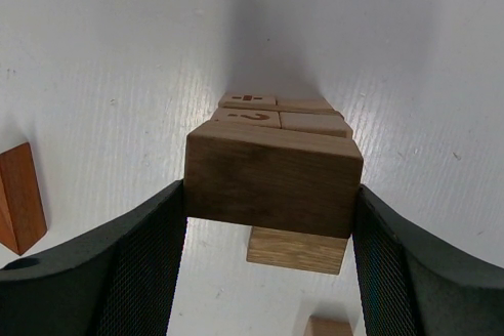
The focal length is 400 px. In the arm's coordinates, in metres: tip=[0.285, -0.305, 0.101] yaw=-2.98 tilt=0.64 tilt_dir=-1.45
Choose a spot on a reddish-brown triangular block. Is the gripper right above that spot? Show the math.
Reddish-brown triangular block: at (1, 205)
Spot straight below the gripper: (269, 189)
Error right in the image ≈ -0.145 m
Error up in the image ≈ -0.033 m
Image right, in the arm's axes = (cos(yaw), sin(yaw)) = (cos(-2.98), sin(-2.98)) = (-0.987, -0.161)
Image up, in the arm's axes = (-sin(yaw), cos(yaw)) = (0.161, -0.987)
Move = error right × image right + error up × image up = -0.145 × (-0.987, -0.161) + (-0.033) × (0.161, -0.987) = (0.138, 0.056) m
Target = tip + move = (0.285, -0.305) + (0.138, 0.056) = (0.423, -0.249) m
Length of the move = √(0.138² + 0.056²) = 0.149 m
Lined up (within 0.02 m)? 0.149 ≥ 0.02, so no
